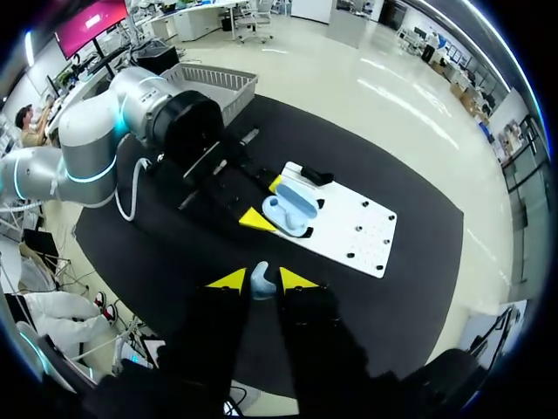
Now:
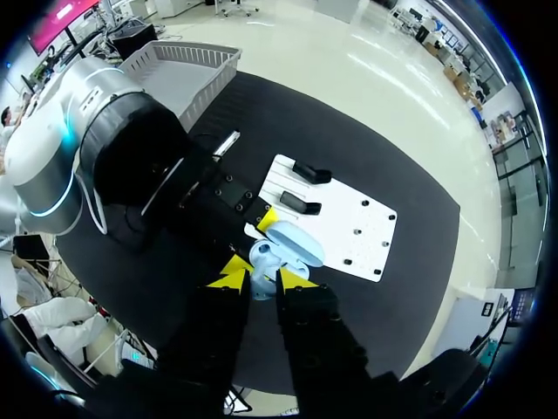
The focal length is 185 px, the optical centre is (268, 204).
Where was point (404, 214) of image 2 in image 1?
[403, 215]
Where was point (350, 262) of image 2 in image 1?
[353, 255]
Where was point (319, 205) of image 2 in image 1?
[322, 201]
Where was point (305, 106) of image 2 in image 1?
[312, 124]
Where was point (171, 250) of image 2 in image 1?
[191, 238]
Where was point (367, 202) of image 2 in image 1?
[367, 203]
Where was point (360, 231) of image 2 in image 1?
[361, 228]
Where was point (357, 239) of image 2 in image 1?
[358, 235]
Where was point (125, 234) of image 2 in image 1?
[149, 222]
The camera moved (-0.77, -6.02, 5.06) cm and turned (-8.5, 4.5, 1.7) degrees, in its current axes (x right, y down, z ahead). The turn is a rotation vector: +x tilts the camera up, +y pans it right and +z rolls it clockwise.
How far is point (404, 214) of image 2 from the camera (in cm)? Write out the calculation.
In image 1: (403, 215)
Lens distortion: too large to triangulate
Depth: about 34.4 cm
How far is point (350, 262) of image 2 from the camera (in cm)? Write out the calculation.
In image 1: (353, 255)
Lens distortion: too large to triangulate
Depth: about 30.5 cm
